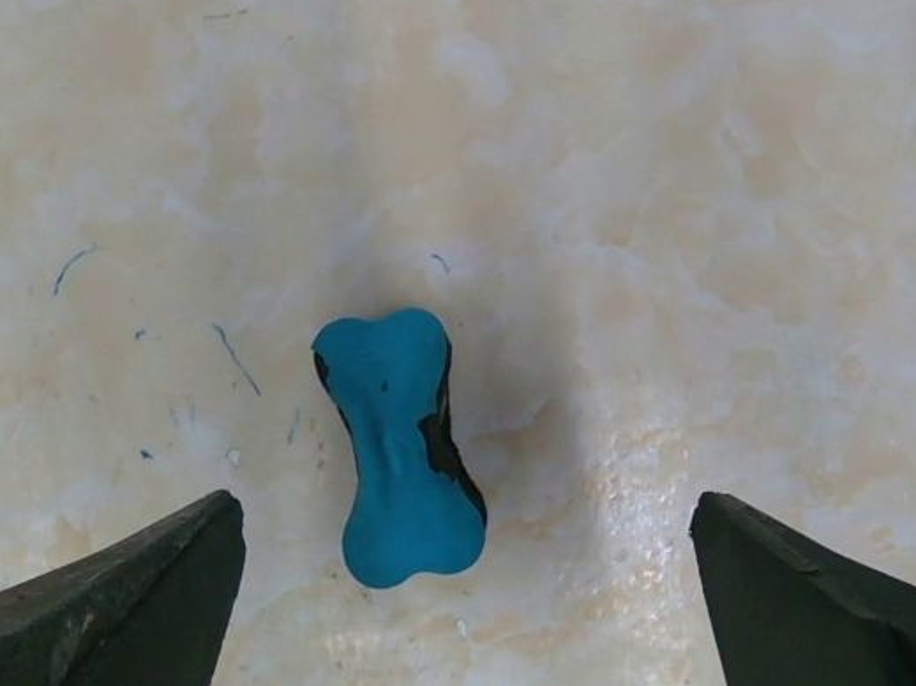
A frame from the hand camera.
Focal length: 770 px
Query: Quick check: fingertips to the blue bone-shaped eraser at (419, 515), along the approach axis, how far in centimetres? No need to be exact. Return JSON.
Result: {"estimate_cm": 3}
